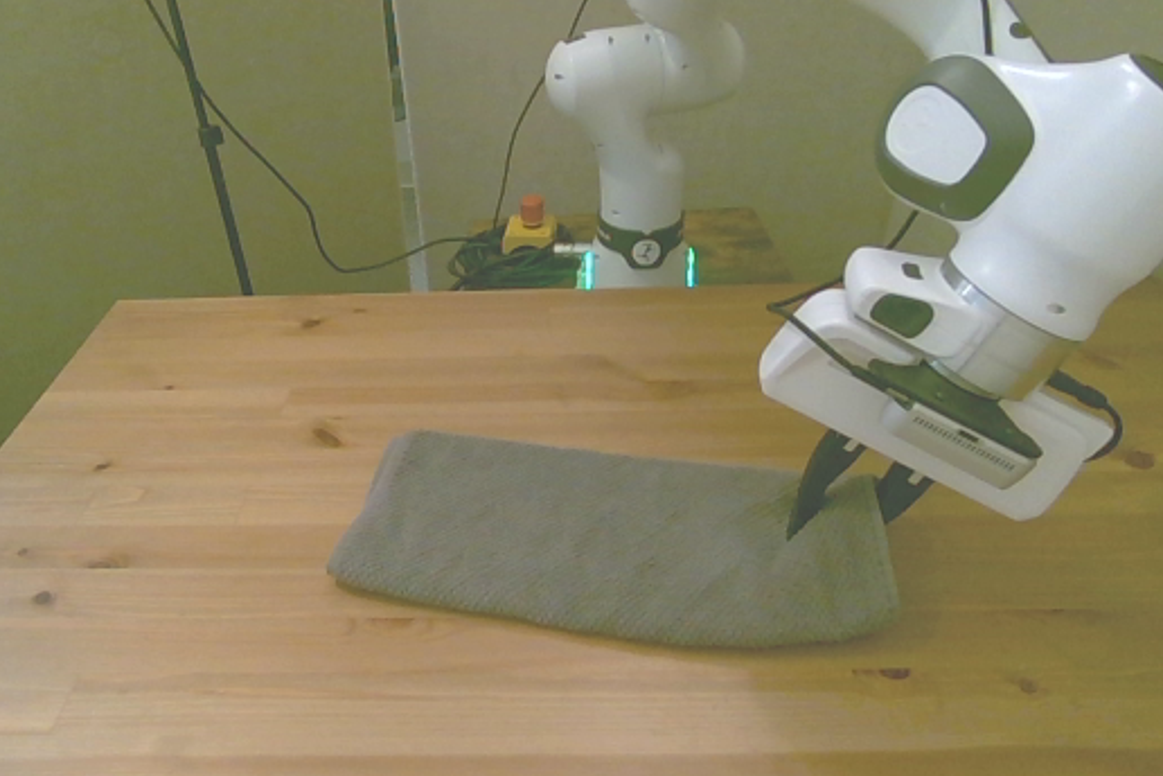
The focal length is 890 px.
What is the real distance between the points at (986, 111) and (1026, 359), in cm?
13.7
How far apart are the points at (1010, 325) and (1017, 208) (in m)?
0.063
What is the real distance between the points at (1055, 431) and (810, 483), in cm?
14.6
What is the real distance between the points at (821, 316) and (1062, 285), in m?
0.123
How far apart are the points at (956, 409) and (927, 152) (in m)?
0.156
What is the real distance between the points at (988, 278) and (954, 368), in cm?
5.4
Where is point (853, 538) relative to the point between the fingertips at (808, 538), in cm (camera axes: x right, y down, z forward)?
2.3, -0.5, -2.3
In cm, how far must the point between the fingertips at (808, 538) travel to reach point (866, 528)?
4.3
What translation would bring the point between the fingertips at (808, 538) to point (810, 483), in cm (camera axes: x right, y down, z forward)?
-1.0, -4.3, -3.3
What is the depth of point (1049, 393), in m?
0.534
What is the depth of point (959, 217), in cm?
50.8
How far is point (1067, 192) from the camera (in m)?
0.455
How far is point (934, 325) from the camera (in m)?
0.502
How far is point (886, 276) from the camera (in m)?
0.516
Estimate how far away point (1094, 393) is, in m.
0.528
